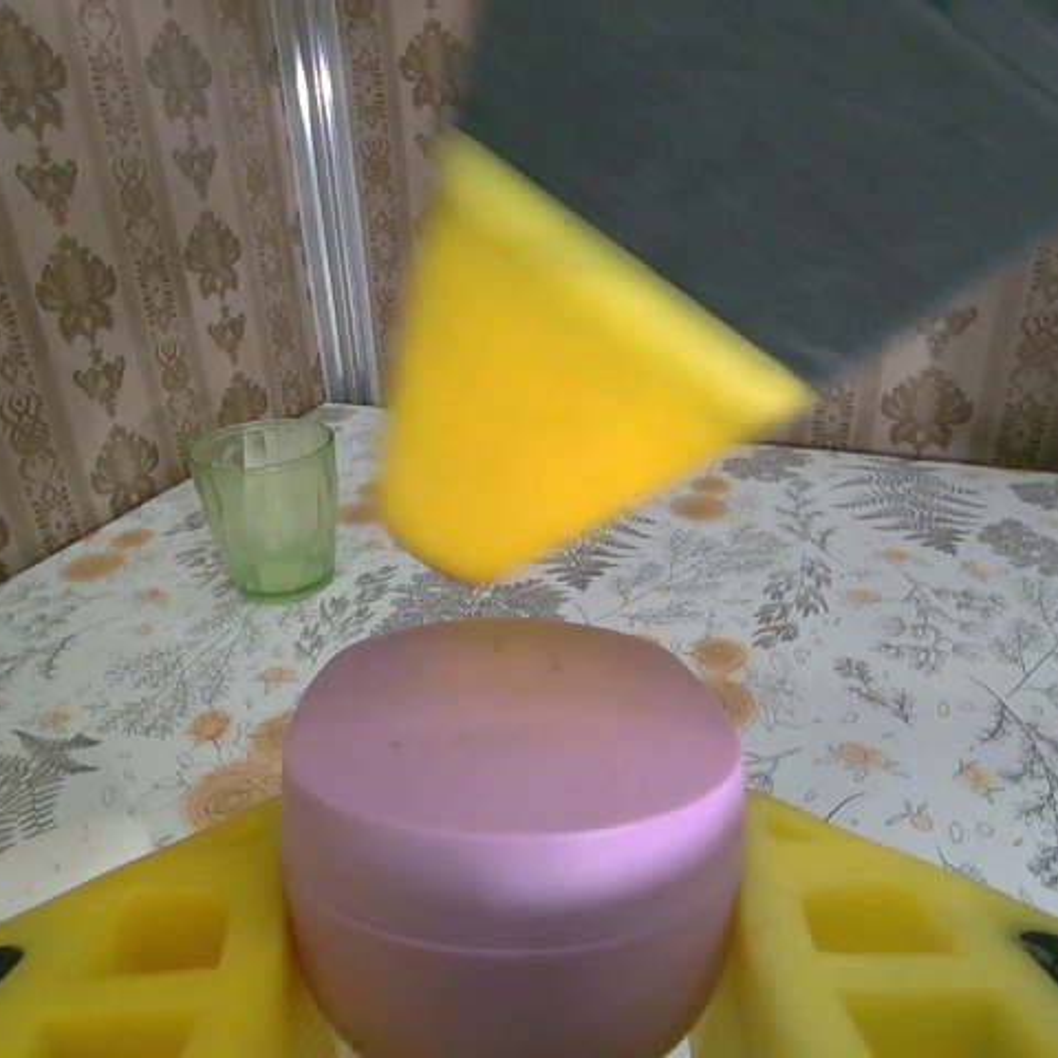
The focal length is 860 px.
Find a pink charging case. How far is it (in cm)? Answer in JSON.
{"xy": [510, 847], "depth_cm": 5.6}
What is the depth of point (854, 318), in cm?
6.6
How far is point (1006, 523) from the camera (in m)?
0.555
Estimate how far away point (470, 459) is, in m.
0.077
